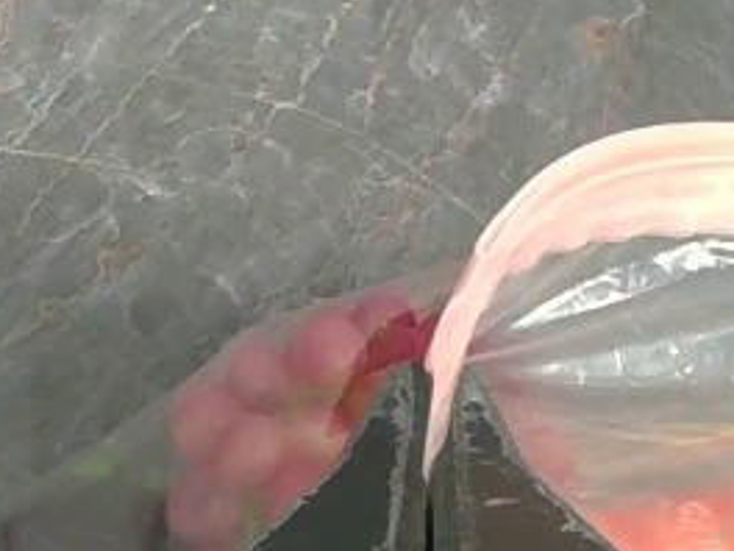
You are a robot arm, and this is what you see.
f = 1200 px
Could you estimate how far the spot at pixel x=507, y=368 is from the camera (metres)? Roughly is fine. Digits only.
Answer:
0.17
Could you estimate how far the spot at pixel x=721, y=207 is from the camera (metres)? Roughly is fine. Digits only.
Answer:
0.17
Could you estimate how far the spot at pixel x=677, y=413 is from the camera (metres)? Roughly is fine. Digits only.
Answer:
0.20
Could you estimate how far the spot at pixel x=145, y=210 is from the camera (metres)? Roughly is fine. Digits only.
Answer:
0.39
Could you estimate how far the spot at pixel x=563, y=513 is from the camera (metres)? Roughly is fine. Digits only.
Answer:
0.10
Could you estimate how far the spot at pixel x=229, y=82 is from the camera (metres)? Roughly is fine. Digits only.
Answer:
0.42
